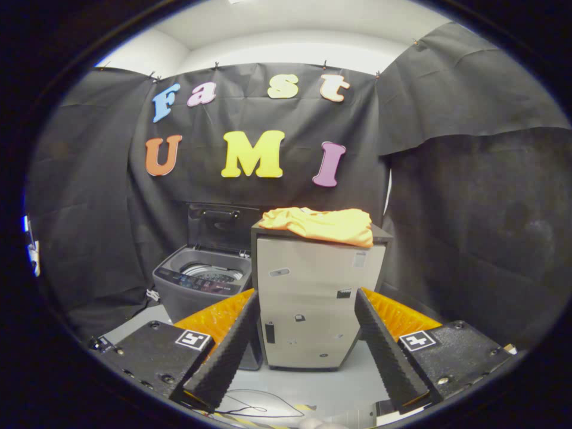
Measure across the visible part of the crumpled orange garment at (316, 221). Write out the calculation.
Actual size ~ 30.7 cm
Endpoints: (263, 213), (372, 230)
Apparent size = sqrt((372 - 263)**2 + (230 - 213)**2) = 110 px
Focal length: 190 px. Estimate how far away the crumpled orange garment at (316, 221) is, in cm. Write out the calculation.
Distance = focal length * actual size / apparent size = 190 * 30.7 / 110 = 53.0 cm
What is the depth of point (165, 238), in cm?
105.6
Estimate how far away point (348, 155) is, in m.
1.078
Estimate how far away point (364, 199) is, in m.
1.088
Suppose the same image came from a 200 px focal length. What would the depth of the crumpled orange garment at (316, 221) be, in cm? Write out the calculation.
Distance = focal length * actual size / apparent size = 200 * 30.7 / 110 = 55.8 cm
